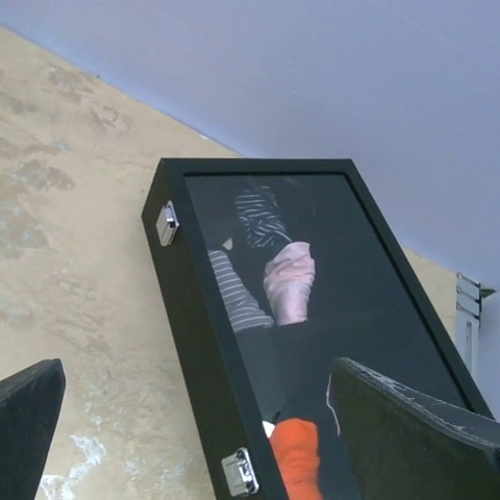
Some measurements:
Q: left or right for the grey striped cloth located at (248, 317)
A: right
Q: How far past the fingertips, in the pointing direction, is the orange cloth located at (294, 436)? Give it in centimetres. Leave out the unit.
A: 9
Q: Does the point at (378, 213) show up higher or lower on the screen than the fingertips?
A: higher
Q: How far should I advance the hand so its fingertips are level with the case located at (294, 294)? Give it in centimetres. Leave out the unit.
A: 23
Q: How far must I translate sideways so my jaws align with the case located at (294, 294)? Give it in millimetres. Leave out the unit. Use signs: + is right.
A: 98
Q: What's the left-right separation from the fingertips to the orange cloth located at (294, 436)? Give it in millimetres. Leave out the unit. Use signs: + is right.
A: 79
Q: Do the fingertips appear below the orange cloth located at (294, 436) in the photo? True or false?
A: false
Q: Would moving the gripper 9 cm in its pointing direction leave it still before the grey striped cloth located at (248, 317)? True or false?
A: true
